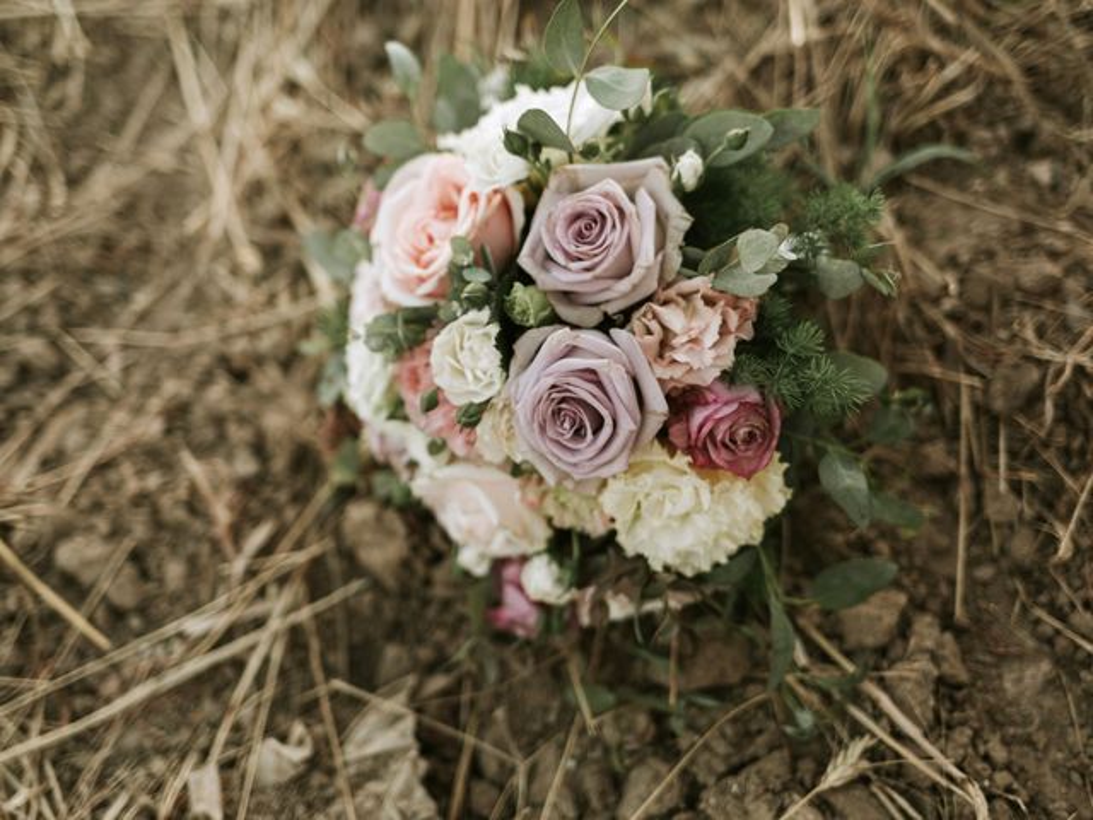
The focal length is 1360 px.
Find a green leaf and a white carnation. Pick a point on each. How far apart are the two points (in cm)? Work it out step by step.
Green leaf: at (919, 161), depth ~ 60.1 cm
White carnation: at (689, 509), depth ~ 52.7 cm
Gap across the image ~ 18.4 cm
Depth gap = 60.1 - 52.7 = 7.4 cm
Total distance = sqrt(gap across the image**2 + depth gap**2) = sqrt(18.4**2 + 7.4**2) = 19.8 cm
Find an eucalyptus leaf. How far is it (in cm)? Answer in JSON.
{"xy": [779, 641], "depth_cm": 56.0}
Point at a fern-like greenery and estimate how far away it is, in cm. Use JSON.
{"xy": [798, 366], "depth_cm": 51.9}
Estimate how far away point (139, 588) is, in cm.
65.5
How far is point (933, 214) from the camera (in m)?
0.650
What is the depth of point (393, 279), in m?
0.559
